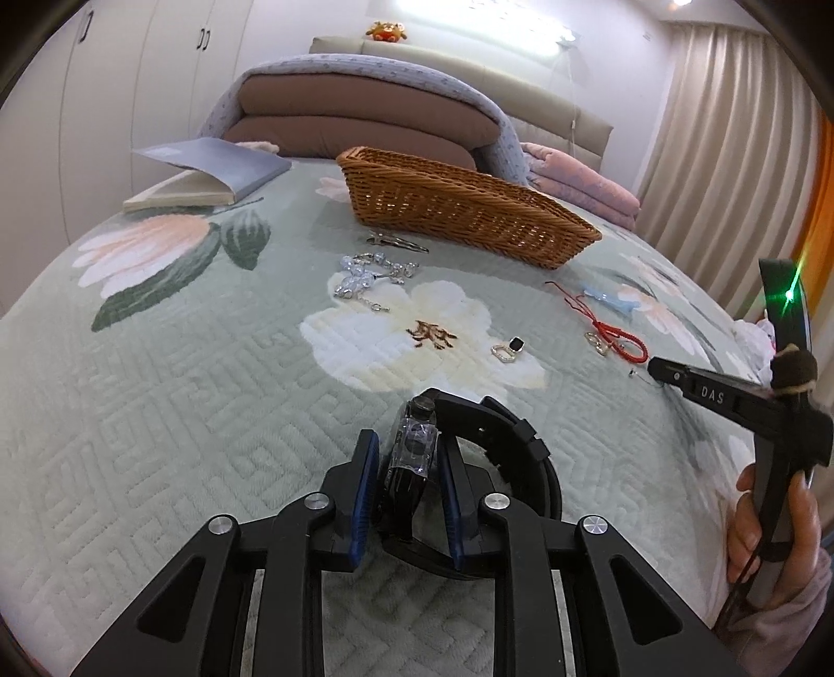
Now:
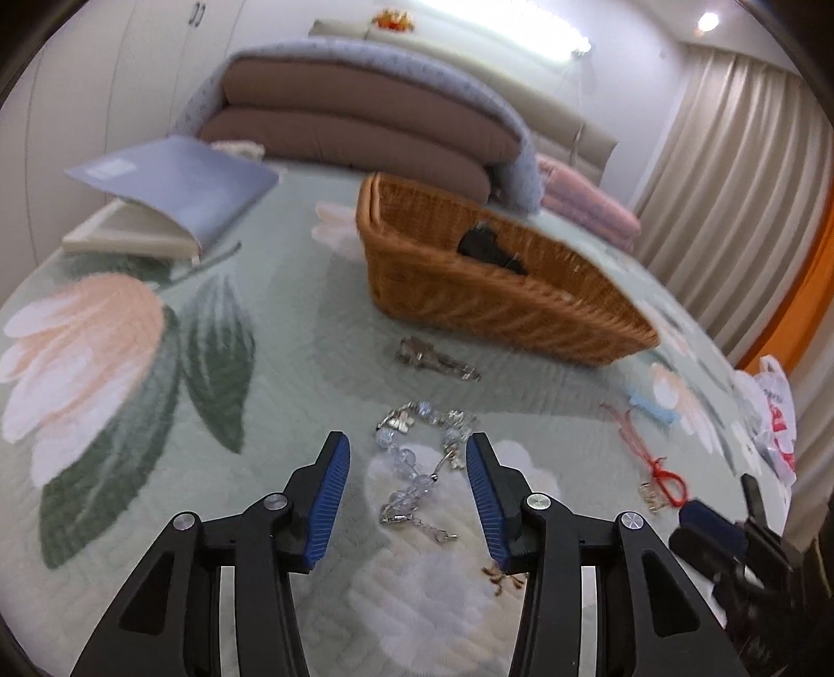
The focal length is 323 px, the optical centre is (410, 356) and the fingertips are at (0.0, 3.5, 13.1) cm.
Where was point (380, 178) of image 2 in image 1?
[365, 148]
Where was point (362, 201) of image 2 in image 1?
[344, 152]
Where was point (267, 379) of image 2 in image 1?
[276, 244]
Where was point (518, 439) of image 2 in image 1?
[454, 281]
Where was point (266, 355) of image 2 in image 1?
[276, 236]
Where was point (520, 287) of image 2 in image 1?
[460, 185]
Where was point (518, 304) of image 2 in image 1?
[459, 199]
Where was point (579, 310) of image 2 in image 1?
[513, 203]
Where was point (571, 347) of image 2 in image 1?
[516, 242]
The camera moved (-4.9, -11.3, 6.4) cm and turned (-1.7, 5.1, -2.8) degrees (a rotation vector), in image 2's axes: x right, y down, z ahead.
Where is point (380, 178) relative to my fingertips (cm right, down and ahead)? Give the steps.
Same point in image 1: (365, 148)
Lens distortion: too large to triangulate
Depth by eye ≈ 27.7 cm
Right of the camera ≈ -2.9 cm
Down from the camera ≈ -17.2 cm
From the fingertips = (right, down, depth) - fingertips = (-2.9, -17.2, 27.7) - (0.0, 3.5, 13.1) = (-2.9, -20.7, 14.6) cm
Between the fingers? no
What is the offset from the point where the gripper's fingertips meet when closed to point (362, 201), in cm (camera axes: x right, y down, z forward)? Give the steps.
Same point in image 1: (344, 152)
Lens distortion: too large to triangulate
Depth by eye ≈ 20.1 cm
Right of the camera ≈ -3.3 cm
Down from the camera ≈ -10.6 cm
From the fingertips = (right, down, depth) - fingertips = (-3.3, -10.6, 20.1) - (0.0, 3.5, 13.1) = (-3.3, -14.1, 7.0) cm
Between the fingers? no
